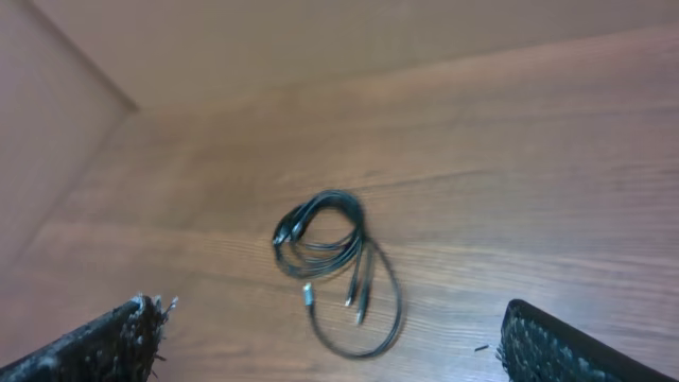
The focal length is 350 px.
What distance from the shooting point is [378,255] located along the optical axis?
0.453m

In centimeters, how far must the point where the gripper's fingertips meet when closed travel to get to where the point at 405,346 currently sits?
32.2

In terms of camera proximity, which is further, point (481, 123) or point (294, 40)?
point (294, 40)

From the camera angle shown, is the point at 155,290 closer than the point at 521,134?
No

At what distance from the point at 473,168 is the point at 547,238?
132 mm

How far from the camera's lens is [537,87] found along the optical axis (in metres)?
0.514

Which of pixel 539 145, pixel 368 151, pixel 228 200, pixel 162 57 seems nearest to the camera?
pixel 539 145

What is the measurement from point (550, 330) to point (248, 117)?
761 millimetres

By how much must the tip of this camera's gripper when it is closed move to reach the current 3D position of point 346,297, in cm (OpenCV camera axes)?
(1.3, 10.2, 33.9)

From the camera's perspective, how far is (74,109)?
91.9 centimetres

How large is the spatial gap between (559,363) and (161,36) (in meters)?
0.901

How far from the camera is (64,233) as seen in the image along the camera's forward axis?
78.2 centimetres

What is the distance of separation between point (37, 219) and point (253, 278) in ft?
2.322

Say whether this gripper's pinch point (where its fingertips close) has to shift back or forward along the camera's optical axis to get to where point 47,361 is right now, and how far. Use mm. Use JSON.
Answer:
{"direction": "back", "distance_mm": 36}

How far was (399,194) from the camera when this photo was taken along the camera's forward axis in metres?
0.496

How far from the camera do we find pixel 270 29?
67.7 cm

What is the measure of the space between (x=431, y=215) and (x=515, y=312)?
375 mm

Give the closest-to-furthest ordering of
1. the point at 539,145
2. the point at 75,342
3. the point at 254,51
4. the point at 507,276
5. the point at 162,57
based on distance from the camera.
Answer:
the point at 75,342, the point at 507,276, the point at 539,145, the point at 254,51, the point at 162,57

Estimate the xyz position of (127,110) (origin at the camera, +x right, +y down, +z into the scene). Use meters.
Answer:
(-0.634, -0.239, 1.037)

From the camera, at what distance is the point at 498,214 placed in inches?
16.65

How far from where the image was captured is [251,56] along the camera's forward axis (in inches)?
29.25

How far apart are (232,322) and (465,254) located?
1.062 ft

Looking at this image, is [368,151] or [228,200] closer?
[368,151]

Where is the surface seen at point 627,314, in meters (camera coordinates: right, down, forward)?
(0.273, 0.118, 0.320)

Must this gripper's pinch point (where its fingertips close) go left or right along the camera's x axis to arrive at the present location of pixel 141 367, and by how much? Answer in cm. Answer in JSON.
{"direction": "left", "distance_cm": 4.8}

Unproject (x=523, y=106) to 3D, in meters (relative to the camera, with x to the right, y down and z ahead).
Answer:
(0.275, -0.122, 0.503)

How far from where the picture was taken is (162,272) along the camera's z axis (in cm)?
58.7
